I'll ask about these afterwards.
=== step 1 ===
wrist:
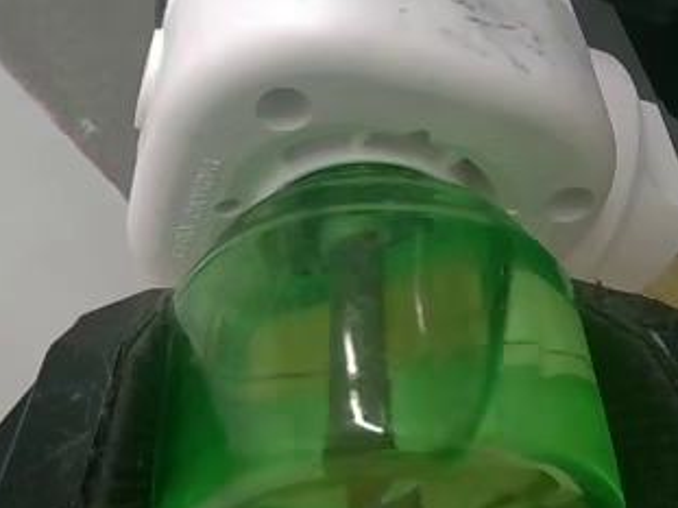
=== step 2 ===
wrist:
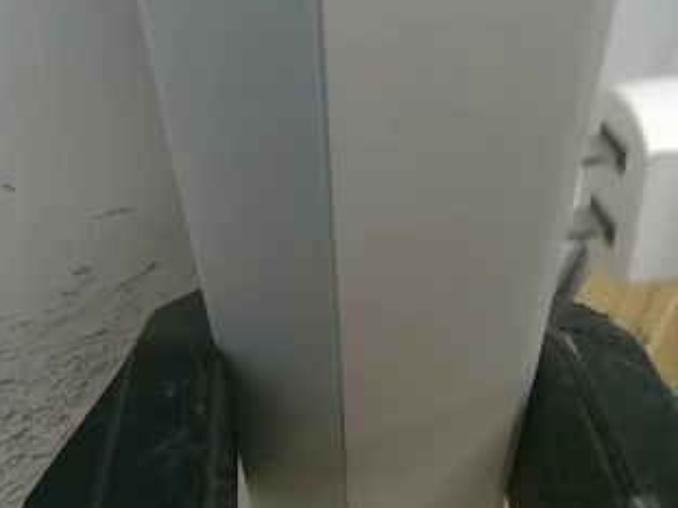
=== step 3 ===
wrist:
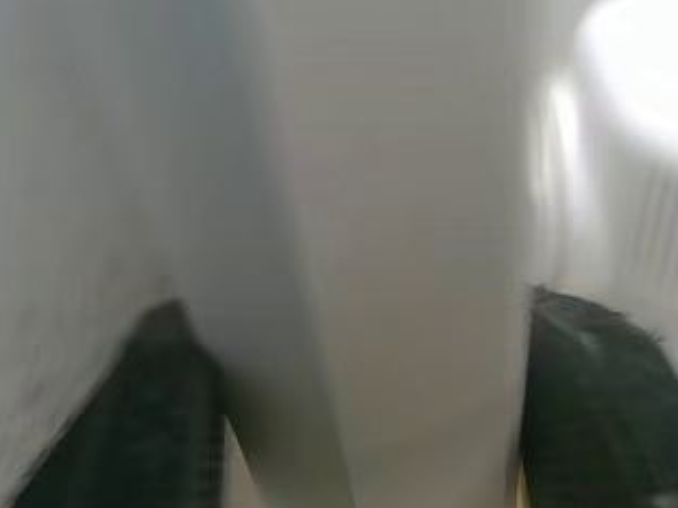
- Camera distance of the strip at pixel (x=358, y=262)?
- roughly 6.6 centimetres
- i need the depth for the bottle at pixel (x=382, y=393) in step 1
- roughly 6.8 centimetres
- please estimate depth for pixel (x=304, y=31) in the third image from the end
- roughly 8.4 centimetres
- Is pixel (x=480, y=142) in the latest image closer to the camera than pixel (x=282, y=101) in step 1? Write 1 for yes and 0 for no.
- 1
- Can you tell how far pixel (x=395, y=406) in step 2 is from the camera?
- roughly 7.4 centimetres
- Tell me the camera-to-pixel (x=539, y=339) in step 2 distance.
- roughly 7.2 centimetres
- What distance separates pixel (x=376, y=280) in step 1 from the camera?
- roughly 7.4 centimetres
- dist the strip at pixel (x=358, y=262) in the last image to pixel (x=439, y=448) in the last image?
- roughly 2.3 centimetres
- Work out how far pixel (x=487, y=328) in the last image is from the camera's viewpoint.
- roughly 7.0 centimetres
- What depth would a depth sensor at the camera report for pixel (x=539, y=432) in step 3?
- roughly 7.8 centimetres
